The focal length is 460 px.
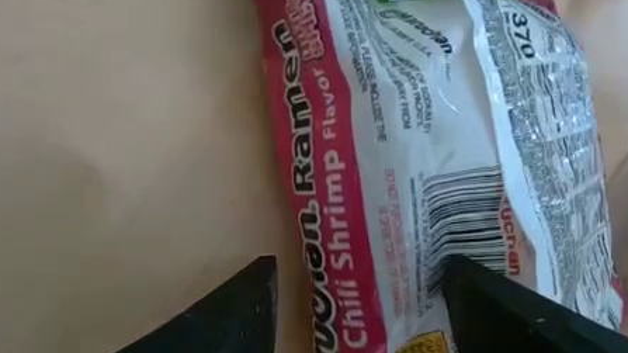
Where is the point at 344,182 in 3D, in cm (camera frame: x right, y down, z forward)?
(0.6, 0.1, 9.2)

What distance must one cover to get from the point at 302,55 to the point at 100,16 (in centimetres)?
4.3

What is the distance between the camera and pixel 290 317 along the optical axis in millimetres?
114

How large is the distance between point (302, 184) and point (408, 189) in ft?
0.072

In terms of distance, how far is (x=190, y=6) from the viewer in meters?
0.107

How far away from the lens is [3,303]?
0.278 ft

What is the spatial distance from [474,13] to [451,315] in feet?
0.220

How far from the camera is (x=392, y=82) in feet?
0.301

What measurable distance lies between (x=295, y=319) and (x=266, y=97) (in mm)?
57

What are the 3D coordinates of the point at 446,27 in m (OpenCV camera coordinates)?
(0.029, -0.032, 0.100)

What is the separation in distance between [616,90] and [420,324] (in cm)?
18.2

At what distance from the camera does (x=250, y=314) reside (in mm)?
78

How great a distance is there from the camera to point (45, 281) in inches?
3.48

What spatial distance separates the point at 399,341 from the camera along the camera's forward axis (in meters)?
0.093

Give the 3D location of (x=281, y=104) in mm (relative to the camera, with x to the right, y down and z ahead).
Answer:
(-7, -15, 100)

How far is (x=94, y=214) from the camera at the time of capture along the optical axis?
3.69 inches

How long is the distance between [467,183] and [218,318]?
57 mm

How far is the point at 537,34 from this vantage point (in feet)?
0.376
